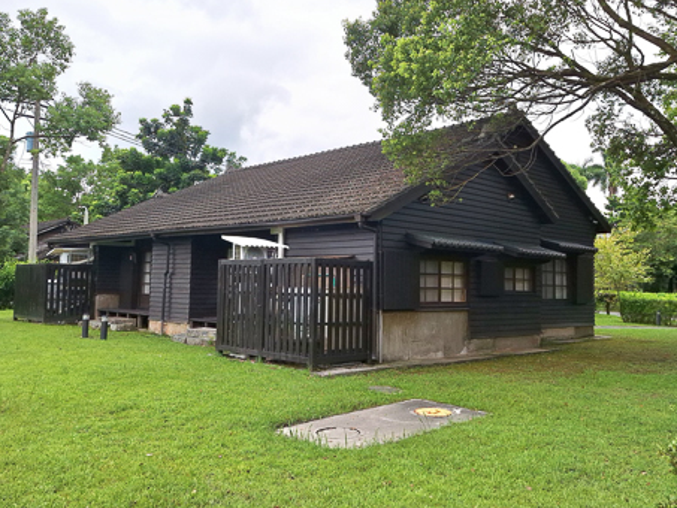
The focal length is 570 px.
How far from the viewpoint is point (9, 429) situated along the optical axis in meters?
5.76

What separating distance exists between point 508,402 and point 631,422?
4.91ft

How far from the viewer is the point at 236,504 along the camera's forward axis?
402 centimetres

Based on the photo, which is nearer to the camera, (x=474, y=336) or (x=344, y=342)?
(x=344, y=342)

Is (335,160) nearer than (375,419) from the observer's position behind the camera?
No

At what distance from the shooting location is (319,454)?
5.21 meters

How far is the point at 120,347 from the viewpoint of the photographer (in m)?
12.8

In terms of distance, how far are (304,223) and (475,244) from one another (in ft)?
12.3

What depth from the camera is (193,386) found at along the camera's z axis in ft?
27.2

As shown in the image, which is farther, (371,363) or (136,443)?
(371,363)

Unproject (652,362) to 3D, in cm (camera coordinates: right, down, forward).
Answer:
(665, 229, 1213)

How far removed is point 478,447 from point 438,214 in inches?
300

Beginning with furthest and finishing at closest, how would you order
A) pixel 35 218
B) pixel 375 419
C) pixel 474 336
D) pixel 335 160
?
1. pixel 35 218
2. pixel 335 160
3. pixel 474 336
4. pixel 375 419

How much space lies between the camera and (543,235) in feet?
53.8

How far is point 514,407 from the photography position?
7334 mm

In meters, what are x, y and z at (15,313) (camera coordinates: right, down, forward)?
(-11.11, 2.02, 19.78)

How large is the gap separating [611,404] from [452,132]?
8.52m

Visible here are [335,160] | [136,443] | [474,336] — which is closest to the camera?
[136,443]

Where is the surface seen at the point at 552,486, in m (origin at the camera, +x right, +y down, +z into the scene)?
(1.66, 1.80, 4.49)

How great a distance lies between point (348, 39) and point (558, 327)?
47.7ft

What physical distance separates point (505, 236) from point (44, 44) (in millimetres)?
15797

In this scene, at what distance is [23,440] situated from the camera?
5.43 metres

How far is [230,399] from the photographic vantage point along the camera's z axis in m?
7.39
